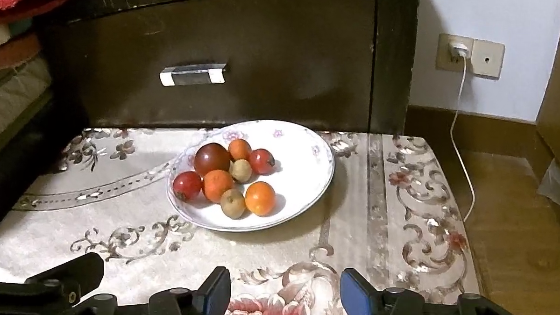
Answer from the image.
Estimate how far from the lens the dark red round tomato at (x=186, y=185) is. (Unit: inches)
13.3 inches.

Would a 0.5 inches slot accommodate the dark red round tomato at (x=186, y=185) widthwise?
No.

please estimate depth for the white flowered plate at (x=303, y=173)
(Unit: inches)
15.0 inches.

